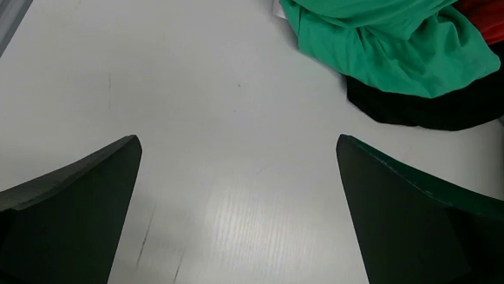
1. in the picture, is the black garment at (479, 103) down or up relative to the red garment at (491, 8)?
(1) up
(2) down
2
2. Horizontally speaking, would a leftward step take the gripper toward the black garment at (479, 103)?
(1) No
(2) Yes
1
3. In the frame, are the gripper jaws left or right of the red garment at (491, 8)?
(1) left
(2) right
1
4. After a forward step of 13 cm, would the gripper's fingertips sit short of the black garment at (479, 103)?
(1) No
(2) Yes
2
